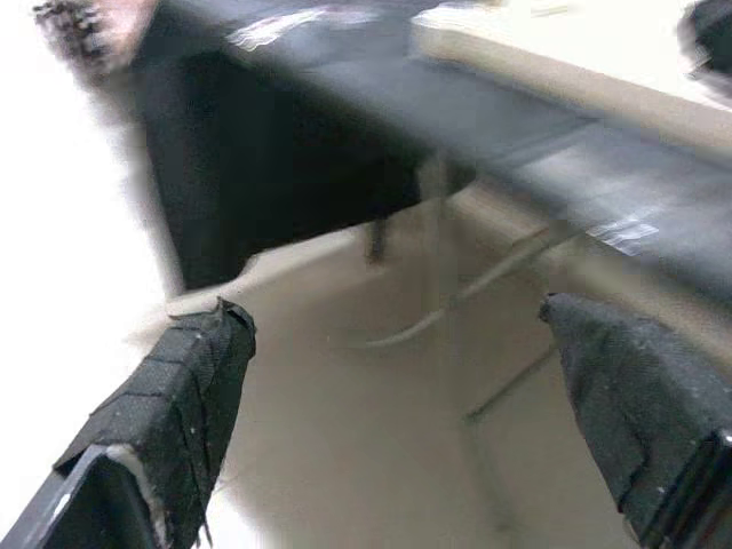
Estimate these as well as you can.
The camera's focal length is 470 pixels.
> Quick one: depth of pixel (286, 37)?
roughly 48.3 centimeters
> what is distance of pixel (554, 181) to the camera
roughly 29.6 centimeters
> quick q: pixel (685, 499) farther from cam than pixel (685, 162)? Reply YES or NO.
NO
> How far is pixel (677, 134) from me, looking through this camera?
roughly 36.2 centimeters
